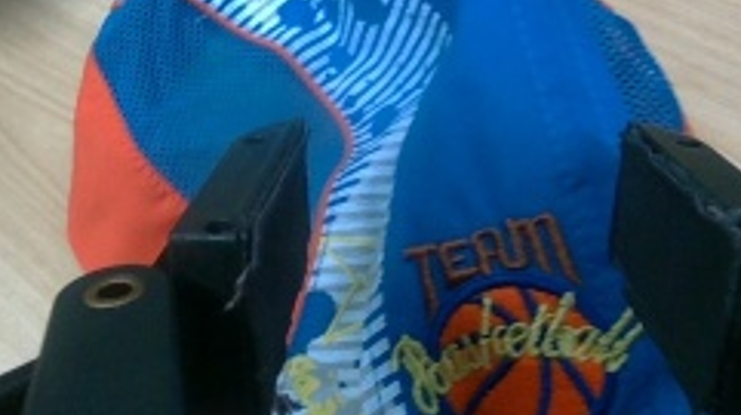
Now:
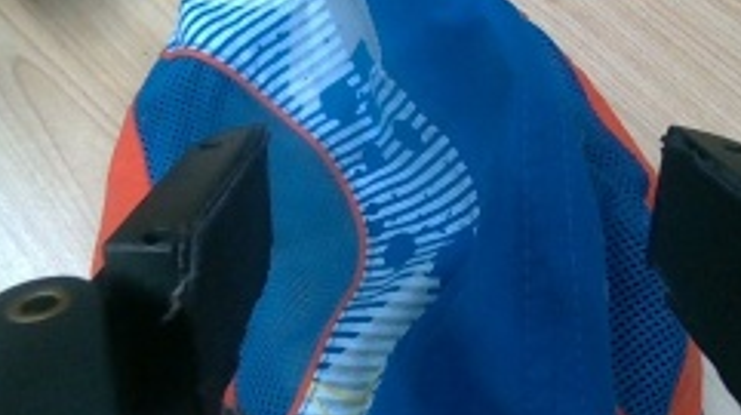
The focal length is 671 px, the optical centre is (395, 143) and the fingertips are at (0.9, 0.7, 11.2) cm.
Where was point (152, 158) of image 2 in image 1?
[118, 90]
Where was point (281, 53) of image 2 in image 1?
out of view
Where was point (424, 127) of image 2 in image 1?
out of view
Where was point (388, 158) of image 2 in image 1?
[355, 51]
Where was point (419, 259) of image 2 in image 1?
[402, 117]
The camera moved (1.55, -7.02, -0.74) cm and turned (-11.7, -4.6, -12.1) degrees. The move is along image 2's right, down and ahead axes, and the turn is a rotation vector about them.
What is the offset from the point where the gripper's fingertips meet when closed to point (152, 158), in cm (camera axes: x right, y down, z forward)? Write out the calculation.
Same point in image 1: (118, 90)
Lens distortion: small
With the camera's turn undone = (118, 90) rotated by (11.7, 4.6, 12.1) degrees = (200, -101)
Parallax in y = -101 - 158 = -259 px
Pixels from centre = -101 - 143 = -244 px
Depth = (focal length * move down - pixels from centre * move ahead) / parallax = (671 * (-7.02) - (-244) * (-0.74)) / (-259) = (-4710.42 - 180.56) / (-259) = -4890.98 / (-259) = 18.9 cm
Right of the camera = (x - centre x) * depth / focal length = (152 - 395) * 18.9 / 671 = -6.8 cm
Down from the camera = (y - centre y) * depth / focal length = (158 - 143) * 18.9 / 671 = 0.4 cm
Offset = (right, down, depth) - fingertips = (-6.8, 0.4, 18.9) - (0.9, 0.7, 11.2) = (-7.7, -0.3, 7.7) cm
Between the fingers? no
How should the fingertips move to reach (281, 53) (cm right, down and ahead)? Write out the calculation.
Same point in image 1: out of view, so can't triangulate
Estimated depth ≈ 19.5 cm
Right of the camera = (x - centre x) * depth / focal length = (281 - 395) * 19.5 / 671 = -3.3 cm
Down from the camera = (y - centre y) * depth / focal length = (53 - 143) * 19.5 / 671 = -2.6 cm
Offset = (right, down, depth) - fingertips = (-3.3, -2.6, 19.5) - (0.9, 0.7, 11.2) = (-4.2, -3.3, 8.3) cm
Between the fingers? no
